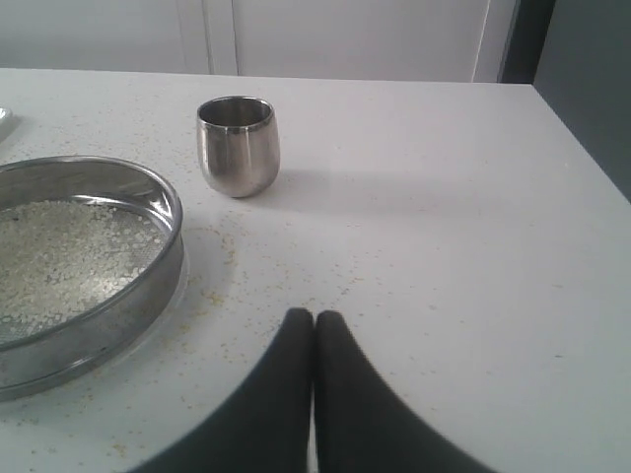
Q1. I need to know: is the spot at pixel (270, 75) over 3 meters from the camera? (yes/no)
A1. No.

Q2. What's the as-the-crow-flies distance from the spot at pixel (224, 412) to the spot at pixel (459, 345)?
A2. About 0.269 meters.

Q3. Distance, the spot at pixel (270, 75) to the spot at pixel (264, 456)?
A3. About 1.065 meters.

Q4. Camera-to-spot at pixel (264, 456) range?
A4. About 0.061 meters.

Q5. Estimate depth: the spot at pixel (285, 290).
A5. About 0.354 meters.

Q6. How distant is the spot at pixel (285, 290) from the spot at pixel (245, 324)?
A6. About 0.041 meters.

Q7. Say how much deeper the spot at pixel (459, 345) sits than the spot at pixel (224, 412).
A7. About 0.241 meters.

